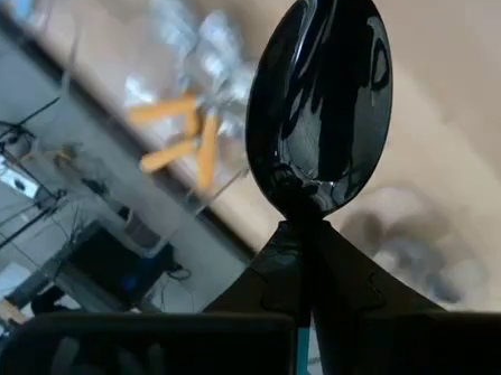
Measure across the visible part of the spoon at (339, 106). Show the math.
Actual size ≈ 3.8 cm
Edge pixels: (250, 93), (389, 114)
Size in pixels = √((389 − 250)² + (114 − 93)²) = 141 px
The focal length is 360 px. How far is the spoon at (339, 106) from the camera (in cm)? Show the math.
Depth = focal length × actual size ÷ size in pixels = 360 × 3.8 ÷ 141 = 9.7 cm
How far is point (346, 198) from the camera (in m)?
0.101
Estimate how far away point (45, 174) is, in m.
2.636
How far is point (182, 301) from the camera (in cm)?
305.9
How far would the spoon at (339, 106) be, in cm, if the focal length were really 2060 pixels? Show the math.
Depth = focal length × actual size ÷ size in pixels = 2060 × 3.8 ÷ 141 = 55.5 cm
